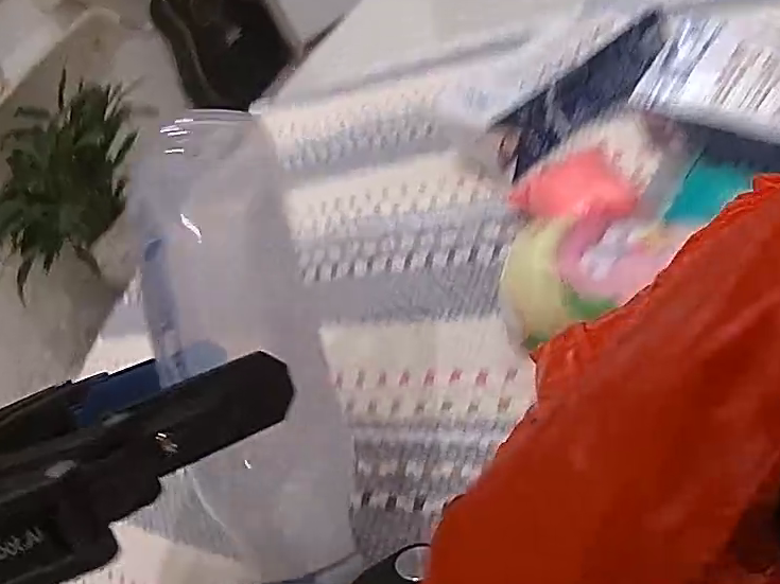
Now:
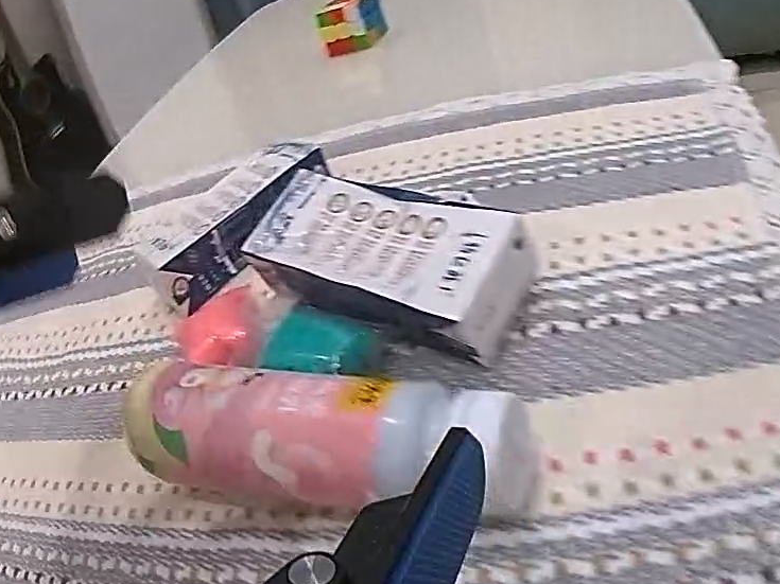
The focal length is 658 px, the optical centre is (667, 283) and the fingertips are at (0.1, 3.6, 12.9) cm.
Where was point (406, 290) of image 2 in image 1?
out of view
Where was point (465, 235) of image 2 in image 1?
out of view
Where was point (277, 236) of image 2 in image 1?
[675, 90]
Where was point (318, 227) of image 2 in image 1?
[727, 80]
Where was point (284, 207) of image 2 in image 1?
[674, 60]
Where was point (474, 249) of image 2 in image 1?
out of view
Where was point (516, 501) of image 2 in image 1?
out of view
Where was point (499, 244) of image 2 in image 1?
out of view
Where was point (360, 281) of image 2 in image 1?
out of view
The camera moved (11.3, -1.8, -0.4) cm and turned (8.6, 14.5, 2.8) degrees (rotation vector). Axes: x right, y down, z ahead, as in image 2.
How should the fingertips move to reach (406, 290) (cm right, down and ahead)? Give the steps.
In image 1: out of view, so can't triangulate
Estimated depth: about 24.3 cm
Right of the camera: about -10.2 cm
Down from the camera: about 0.3 cm
From the fingertips = (right, down, depth) - fingertips = (-10.2, 0.3, 24.3) - (0.1, 3.6, 12.9) = (-10.3, -3.3, 11.4) cm
Between the fingers? no
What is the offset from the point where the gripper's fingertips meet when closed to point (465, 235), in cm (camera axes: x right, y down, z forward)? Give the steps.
In image 1: out of view, so can't triangulate
Estimated depth: about 25.8 cm
Right of the camera: about -8.2 cm
Down from the camera: about -1.9 cm
From the fingertips = (right, down, depth) - fingertips = (-8.2, -1.9, 25.8) - (0.1, 3.6, 12.9) = (-8.3, -5.5, 12.9) cm
Between the fingers? no
